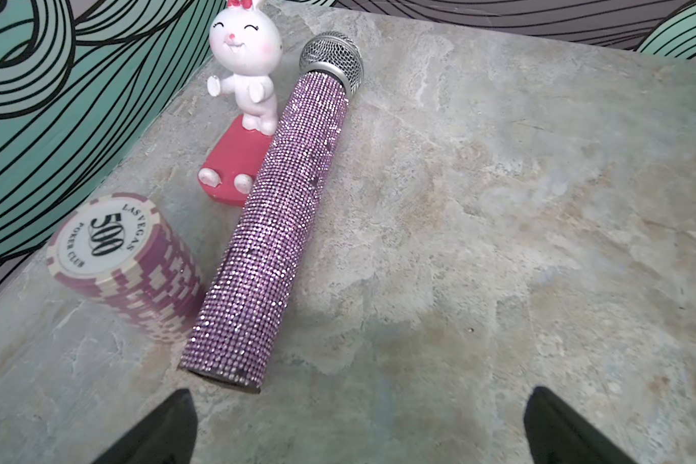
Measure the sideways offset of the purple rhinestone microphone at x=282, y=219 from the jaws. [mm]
I'd say 42 mm left.

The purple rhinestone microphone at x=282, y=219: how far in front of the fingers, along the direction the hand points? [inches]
Still 3.8 in.

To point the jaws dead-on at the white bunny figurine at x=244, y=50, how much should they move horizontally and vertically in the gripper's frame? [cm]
Go 7.4 cm left and 7.1 cm up.

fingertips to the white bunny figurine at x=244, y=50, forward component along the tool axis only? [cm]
Approximately 17.1 cm.

